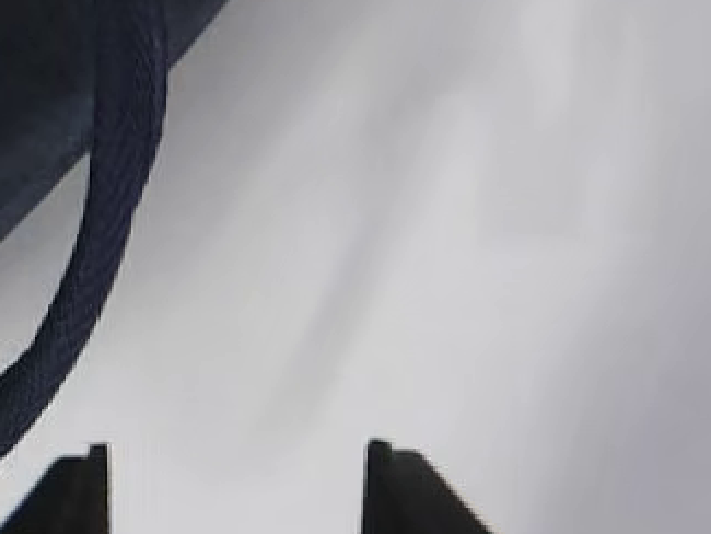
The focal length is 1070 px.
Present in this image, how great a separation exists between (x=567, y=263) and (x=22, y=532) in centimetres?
28.6

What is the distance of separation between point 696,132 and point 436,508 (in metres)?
0.29

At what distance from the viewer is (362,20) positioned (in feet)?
1.17

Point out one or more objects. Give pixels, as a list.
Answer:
- strap (84, 254)

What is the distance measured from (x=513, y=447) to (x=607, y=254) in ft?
0.23

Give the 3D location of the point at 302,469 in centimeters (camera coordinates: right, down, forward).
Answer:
(-1.7, 6.7, 35.3)

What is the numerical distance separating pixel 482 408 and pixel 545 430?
22 millimetres

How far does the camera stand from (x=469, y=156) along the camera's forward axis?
35.9 centimetres

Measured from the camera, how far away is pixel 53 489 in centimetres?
10.3

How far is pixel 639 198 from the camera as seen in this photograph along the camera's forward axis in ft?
1.19

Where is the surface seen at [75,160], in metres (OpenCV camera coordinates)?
(-0.089, -0.034, 0.337)

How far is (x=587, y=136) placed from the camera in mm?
362

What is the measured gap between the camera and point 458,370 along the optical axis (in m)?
0.36

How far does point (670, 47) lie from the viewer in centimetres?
36.3

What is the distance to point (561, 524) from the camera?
1.179 feet
